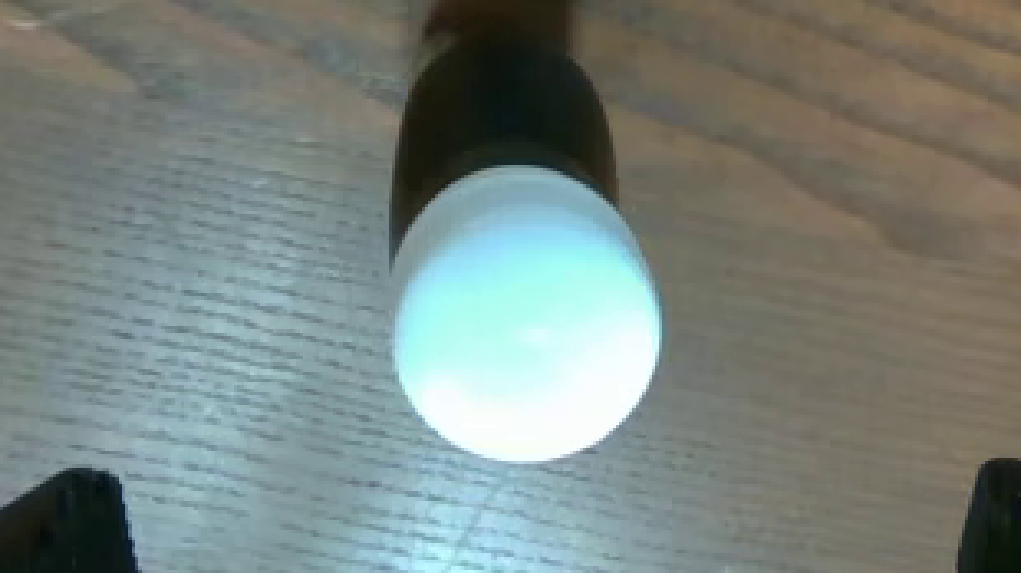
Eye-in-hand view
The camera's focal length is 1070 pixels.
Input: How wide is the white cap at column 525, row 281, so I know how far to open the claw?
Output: About 0.028 metres, judging by the image.
